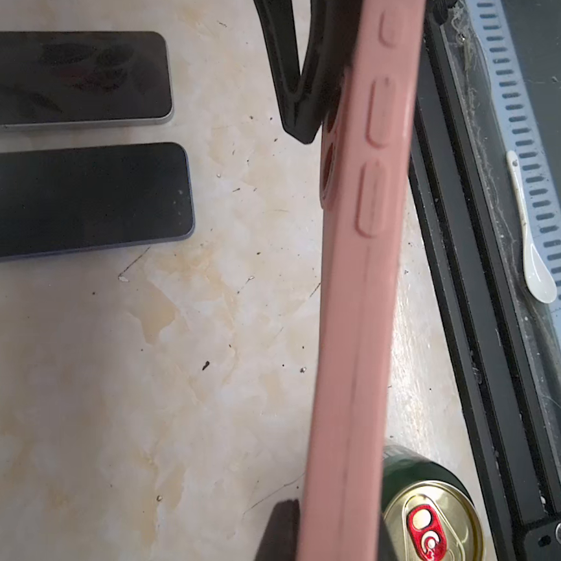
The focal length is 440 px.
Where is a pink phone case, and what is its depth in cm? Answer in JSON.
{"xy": [368, 130], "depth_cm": 6.7}
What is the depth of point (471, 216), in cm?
37.7
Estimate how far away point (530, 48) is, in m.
0.411
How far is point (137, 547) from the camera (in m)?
0.287
